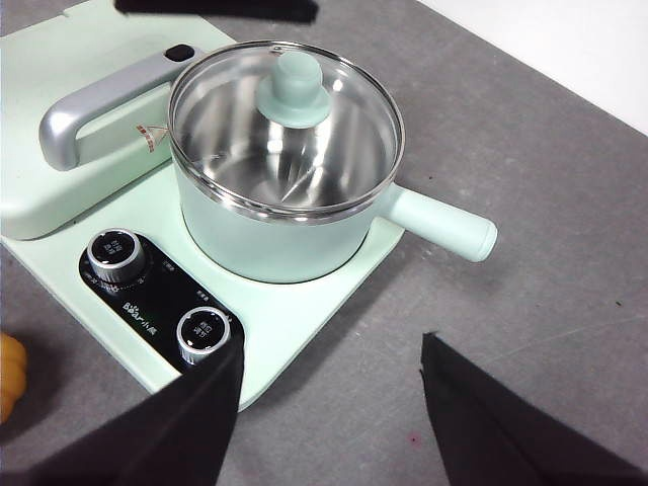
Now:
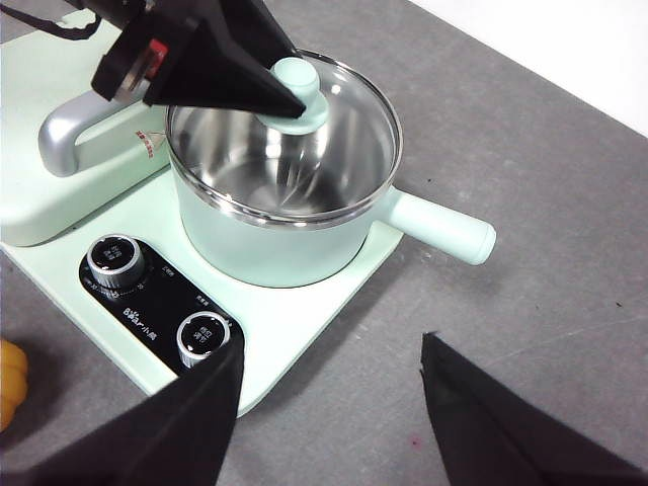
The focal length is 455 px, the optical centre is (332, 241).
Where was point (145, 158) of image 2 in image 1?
[146, 152]
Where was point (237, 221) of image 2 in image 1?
[238, 215]
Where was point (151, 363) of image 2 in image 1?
[151, 358]
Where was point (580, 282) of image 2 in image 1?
[580, 281]
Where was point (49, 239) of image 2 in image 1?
[49, 233]
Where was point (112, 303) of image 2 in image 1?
[112, 297]
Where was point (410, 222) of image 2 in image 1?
[412, 218]
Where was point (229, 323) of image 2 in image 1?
[229, 318]
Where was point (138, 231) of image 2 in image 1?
[138, 225]
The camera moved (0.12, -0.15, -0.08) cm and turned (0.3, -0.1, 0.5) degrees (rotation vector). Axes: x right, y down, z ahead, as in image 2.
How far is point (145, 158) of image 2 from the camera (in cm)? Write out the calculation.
In image 1: (146, 152)
Lens distortion: small
Without the rotation = (146, 152) rotated by (-0.3, 0.1, -0.5) degrees = (146, 156)
Parallax in y = 156 - 158 = -2 px, too small to triangulate
Depth by eye ≈ 35.4 cm
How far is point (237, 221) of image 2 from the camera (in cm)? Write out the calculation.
In image 1: (238, 215)
Lens distortion: small
Without the rotation = (238, 215) rotated by (-0.3, 0.1, -0.5) degrees = (239, 218)
Parallax in y = 218 - 221 = -3 px, too small to triangulate
Depth by eye ≈ 27.7 cm
